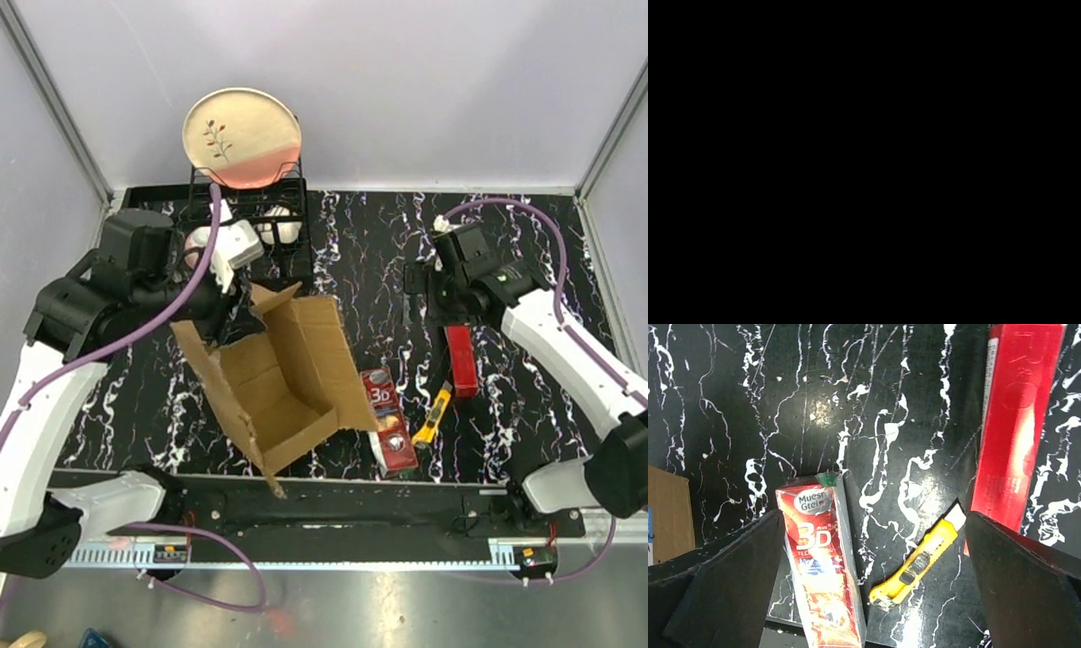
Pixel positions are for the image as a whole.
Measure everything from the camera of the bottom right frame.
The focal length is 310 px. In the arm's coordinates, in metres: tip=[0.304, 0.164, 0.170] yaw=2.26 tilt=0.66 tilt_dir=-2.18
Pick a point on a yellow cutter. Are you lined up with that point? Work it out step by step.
Yellow cutter: at (922, 563)
Spot straight below the gripper: (909, 457)
Gap right in the image ≈ 0.015 m
Gap up in the image ≈ -0.109 m
Image right, in the arm's axes = (cos(yaw), sin(yaw)) = (cos(2.26), sin(2.26)) = (-0.636, 0.772)
Image up, in the arm's axes = (-sin(yaw), cos(yaw)) = (-0.772, -0.636)
Move = gap right * image right + gap up * image up = 0.015 * (-0.636, 0.772) + (-0.109) * (-0.772, -0.636) = (0.075, 0.081) m
Goal = tip + move = (0.304, 0.164) + (0.075, 0.081) = (0.379, 0.245) m
Length of the move = sqrt(0.075^2 + 0.081^2) = 0.110 m
Lined up (within 0.02 m)? 0.110 >= 0.02, so no
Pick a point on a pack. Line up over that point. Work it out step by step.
Pack: at (823, 569)
Spot straight below the gripper: (909, 457)
Gap right in the image ≈ -0.080 m
Gap up in the image ≈ -0.108 m
Image right, in the arm's axes = (cos(yaw), sin(yaw)) = (cos(2.26), sin(2.26)) = (-0.636, 0.772)
Image up, in the arm's axes = (-sin(yaw), cos(yaw)) = (-0.772, -0.636)
Move = gap right * image right + gap up * image up = -0.080 * (-0.636, 0.772) + (-0.108) * (-0.772, -0.636) = (0.134, 0.007) m
Goal = tip + move = (0.304, 0.164) + (0.134, 0.007) = (0.438, 0.171) m
Length of the move = sqrt(0.134^2 + 0.007^2) = 0.134 m
Lined up before the move (within 0.02 m)? 0.134 >= 0.02, so no
